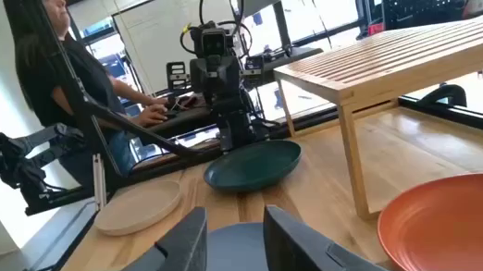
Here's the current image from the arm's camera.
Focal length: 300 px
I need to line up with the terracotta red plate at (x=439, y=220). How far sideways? Just about 23.5 cm right.
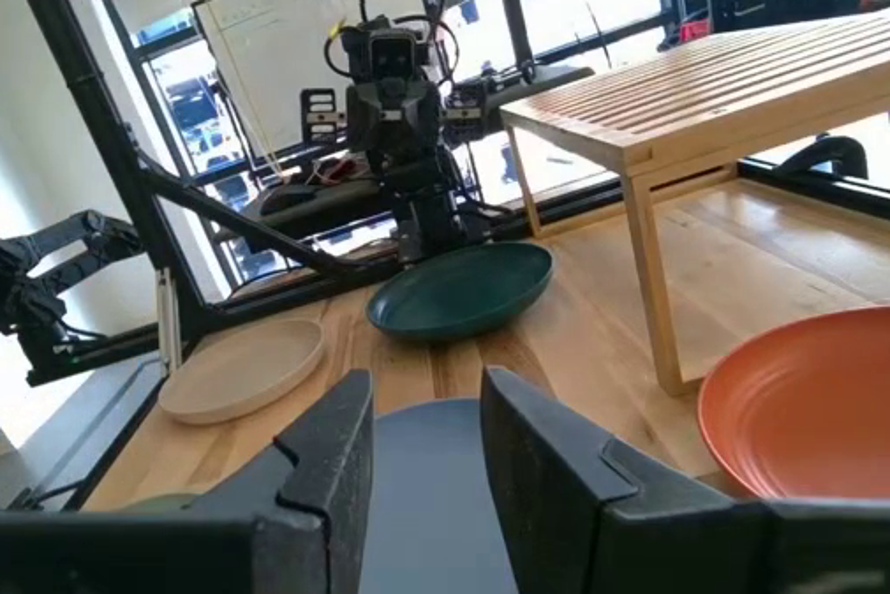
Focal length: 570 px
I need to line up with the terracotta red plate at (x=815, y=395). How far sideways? Just about 23.5 cm right.
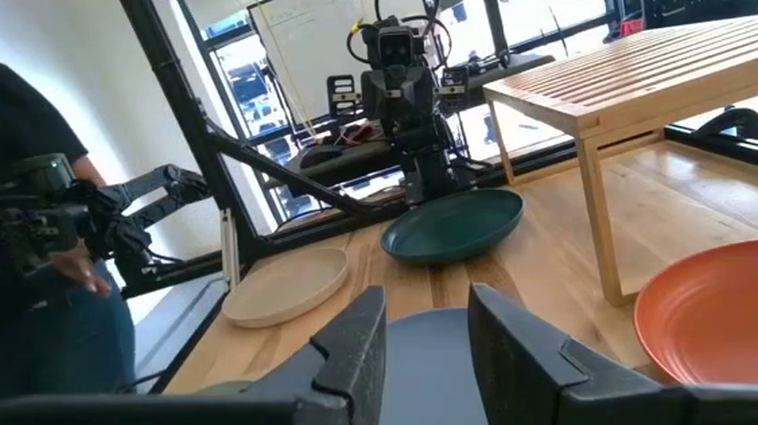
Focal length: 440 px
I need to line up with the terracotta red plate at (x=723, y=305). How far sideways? Just about 23.5 cm right.
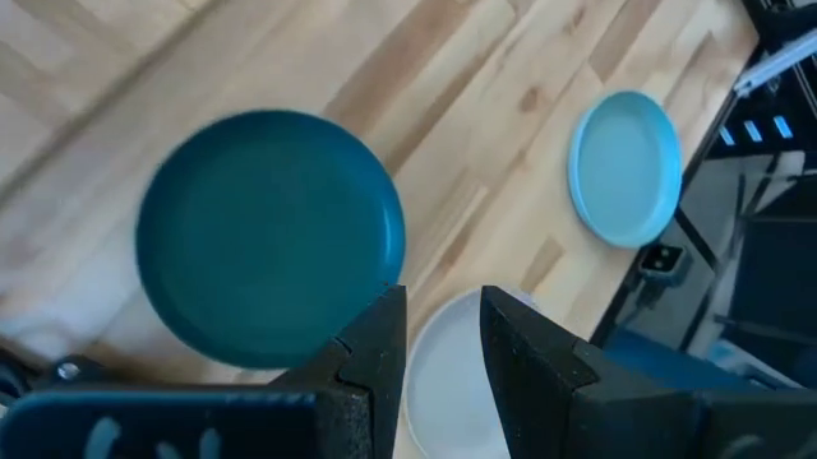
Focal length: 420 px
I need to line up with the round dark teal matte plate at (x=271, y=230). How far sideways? Just about 12.4 cm left.
